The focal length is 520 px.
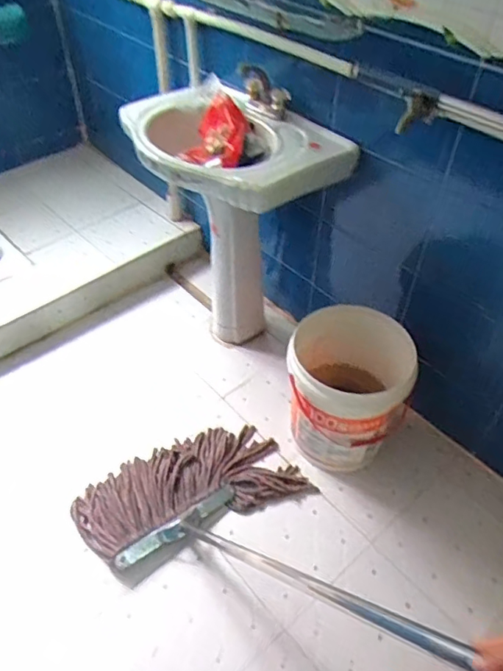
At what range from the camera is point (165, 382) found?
170.2cm

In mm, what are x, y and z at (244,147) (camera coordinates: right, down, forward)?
(-18, -494, 1379)

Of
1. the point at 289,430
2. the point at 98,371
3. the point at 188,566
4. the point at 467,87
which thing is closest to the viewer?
the point at 467,87

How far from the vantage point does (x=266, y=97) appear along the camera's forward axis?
4.754 ft

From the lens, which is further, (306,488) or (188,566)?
(306,488)

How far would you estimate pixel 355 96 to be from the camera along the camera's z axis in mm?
1256

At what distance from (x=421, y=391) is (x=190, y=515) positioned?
0.723 m

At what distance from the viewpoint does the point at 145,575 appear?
1.276 m

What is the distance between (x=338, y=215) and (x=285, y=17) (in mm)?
514

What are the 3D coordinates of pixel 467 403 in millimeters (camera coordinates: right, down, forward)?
(587, 185, 1425)

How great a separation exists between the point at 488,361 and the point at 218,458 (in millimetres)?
764

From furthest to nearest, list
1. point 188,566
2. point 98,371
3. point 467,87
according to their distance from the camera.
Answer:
point 98,371 > point 188,566 > point 467,87

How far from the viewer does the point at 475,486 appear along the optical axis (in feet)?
4.744

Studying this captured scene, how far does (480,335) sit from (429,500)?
0.470 metres

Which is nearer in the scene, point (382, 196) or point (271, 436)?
point (382, 196)

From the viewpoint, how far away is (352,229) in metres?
1.515

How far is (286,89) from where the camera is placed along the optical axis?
148.2 centimetres

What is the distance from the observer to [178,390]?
169.5 cm

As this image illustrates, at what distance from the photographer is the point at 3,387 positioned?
5.691ft

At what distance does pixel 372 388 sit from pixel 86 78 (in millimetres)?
2079

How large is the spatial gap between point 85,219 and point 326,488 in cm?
156.4

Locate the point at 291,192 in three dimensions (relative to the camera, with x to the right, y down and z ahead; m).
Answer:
(0.093, -0.331, 1.213)
